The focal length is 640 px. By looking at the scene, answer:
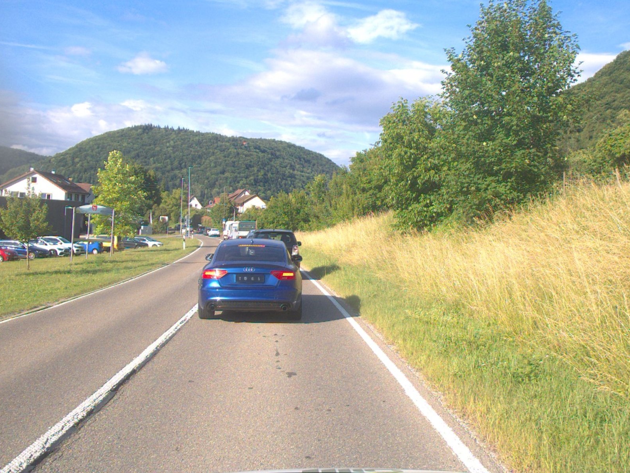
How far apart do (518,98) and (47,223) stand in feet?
76.1

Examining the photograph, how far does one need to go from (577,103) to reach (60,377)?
18.6 m

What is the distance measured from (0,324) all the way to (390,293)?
7803mm

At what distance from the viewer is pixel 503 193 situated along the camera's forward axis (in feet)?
67.2

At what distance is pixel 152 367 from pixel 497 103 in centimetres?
1631

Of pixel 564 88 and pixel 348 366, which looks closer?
pixel 348 366

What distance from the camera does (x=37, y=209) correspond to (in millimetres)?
31951

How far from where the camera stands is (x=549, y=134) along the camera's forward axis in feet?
67.2

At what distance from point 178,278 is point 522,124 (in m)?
12.2

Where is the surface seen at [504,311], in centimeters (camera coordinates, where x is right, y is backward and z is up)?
(291, -973, -110)

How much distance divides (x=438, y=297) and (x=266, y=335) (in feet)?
16.9

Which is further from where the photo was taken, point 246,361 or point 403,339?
point 403,339

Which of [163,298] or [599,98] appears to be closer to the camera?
[163,298]

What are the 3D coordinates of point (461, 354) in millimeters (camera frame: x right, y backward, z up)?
(1733, -7520, -1326)

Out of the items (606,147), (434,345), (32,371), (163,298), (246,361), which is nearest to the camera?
(32,371)

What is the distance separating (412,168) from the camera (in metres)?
28.2

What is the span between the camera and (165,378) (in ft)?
22.0

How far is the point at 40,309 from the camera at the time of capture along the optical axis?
1269 cm

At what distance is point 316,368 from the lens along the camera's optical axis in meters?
7.28

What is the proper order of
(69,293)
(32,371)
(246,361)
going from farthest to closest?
(69,293) → (246,361) → (32,371)

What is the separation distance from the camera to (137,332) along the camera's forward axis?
9.58 m

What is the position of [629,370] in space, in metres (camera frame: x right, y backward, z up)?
(3.15, -6.37, -1.28)

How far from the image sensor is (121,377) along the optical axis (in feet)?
21.9
